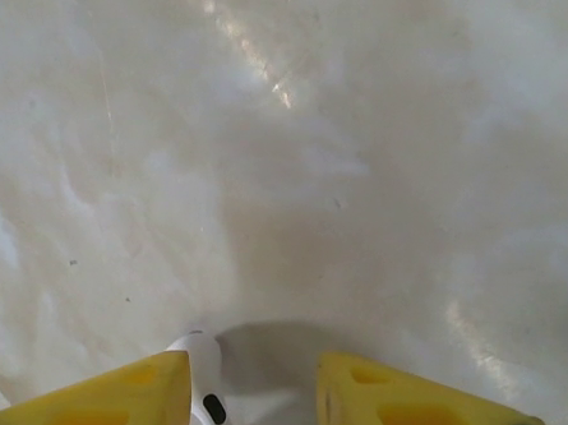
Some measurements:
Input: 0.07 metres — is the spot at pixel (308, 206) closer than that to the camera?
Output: no
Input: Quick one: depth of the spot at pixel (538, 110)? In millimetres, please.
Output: approx. 107 millimetres
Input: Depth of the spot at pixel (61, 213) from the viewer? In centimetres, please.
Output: approx. 12.0 centimetres
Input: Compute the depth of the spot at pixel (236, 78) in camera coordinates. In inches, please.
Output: approx. 4.4 inches
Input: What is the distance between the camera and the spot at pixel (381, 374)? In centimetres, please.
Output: approx. 8.2 centimetres
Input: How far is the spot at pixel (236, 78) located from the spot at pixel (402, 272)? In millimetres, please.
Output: approx. 57 millimetres
